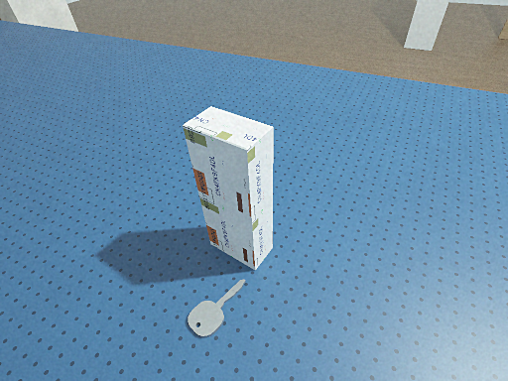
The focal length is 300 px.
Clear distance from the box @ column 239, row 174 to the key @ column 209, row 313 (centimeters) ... 1.4 centimeters
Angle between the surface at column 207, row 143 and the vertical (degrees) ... 0°
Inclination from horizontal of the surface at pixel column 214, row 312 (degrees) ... 1°
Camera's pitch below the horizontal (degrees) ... 44°
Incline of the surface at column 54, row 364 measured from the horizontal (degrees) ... 0°
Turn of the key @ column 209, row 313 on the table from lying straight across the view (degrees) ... 47°
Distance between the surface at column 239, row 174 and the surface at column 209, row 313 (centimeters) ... 12.5 centimeters
